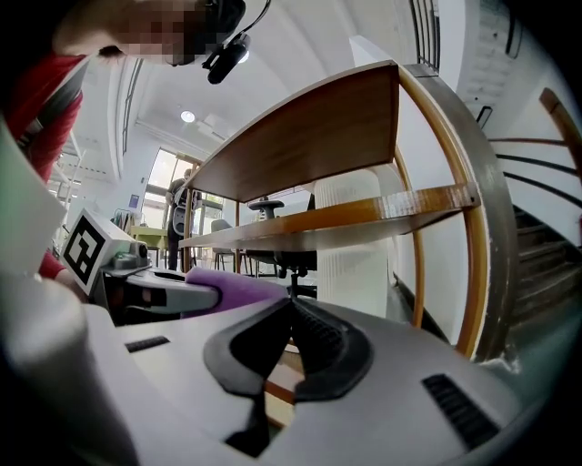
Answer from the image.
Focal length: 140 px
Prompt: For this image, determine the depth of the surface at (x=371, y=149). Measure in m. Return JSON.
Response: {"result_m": 0.295}

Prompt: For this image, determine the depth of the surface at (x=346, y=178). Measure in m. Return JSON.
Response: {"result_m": 0.473}

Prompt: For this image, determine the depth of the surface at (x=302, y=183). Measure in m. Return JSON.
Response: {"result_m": 0.478}

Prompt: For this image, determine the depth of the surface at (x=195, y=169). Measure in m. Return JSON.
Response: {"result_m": 0.432}

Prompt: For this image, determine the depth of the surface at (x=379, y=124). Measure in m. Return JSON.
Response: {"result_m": 0.211}

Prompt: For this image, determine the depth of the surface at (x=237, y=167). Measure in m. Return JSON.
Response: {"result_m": 0.354}

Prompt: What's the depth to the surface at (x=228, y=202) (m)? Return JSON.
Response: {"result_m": 4.963}

